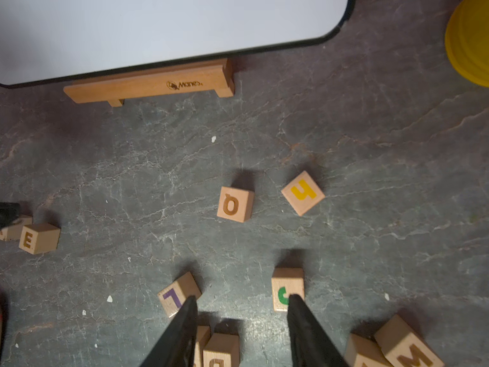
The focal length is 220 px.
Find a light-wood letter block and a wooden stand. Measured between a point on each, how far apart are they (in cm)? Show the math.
Light-wood letter block: at (407, 352), depth ≈ 17.4 cm
Wooden stand: at (206, 75), depth ≈ 19.8 cm
Gap in the image plane ≈ 27.7 cm
Depth gap = 19.8 - 17.4 = 2.4 cm
Straight-line distance = √(gap in the image plane² + depth gap²) = √(27.7² + 2.4²) = 27.8 cm
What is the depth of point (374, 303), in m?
0.21
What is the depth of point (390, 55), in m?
0.21
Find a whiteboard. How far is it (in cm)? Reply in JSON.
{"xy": [21, 42], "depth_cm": 21.8}
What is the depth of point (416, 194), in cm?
20.2
